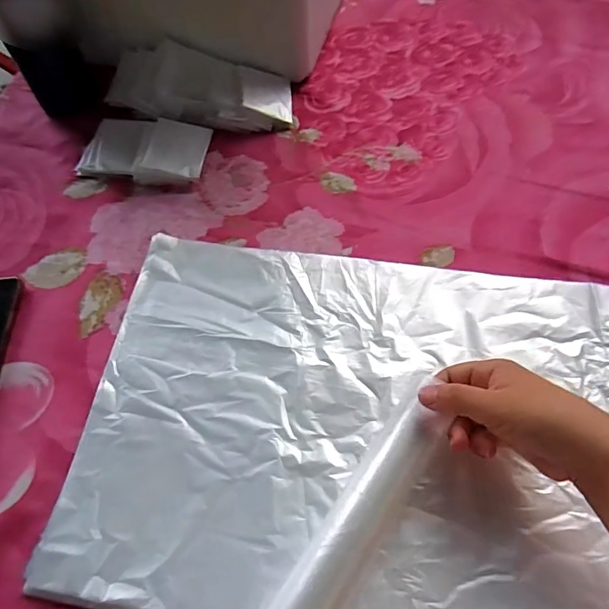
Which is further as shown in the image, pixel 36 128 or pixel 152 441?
pixel 36 128

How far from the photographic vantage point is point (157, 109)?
538 mm

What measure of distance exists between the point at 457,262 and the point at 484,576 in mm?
267

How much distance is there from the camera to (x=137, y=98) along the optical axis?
1.757 ft

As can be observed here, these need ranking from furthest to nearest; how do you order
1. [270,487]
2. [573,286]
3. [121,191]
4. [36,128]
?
[36,128] → [121,191] → [573,286] → [270,487]

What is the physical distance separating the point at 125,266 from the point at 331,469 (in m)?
0.284

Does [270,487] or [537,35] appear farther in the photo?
[537,35]

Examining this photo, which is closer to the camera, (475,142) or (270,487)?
(270,487)

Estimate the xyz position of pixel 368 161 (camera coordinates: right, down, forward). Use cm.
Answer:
(7.2, -16.1, 51.1)

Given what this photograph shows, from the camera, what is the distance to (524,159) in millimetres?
508

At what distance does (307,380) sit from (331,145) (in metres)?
0.293

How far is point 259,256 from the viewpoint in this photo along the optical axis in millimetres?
435

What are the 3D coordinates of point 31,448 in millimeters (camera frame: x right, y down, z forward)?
(-222, 117, 360)

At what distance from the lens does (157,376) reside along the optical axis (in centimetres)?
37.8

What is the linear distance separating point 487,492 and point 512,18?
2.130ft

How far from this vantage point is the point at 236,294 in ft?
1.371

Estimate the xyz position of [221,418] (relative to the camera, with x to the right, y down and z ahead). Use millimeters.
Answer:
(-67, 93, 362)

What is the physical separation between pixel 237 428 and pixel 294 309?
0.380 feet

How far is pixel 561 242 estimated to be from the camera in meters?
0.442

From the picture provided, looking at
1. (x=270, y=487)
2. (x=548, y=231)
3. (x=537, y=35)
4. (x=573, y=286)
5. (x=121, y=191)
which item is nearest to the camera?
(x=270, y=487)

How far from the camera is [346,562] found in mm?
282

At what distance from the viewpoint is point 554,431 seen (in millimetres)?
257

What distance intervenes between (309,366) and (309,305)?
60mm
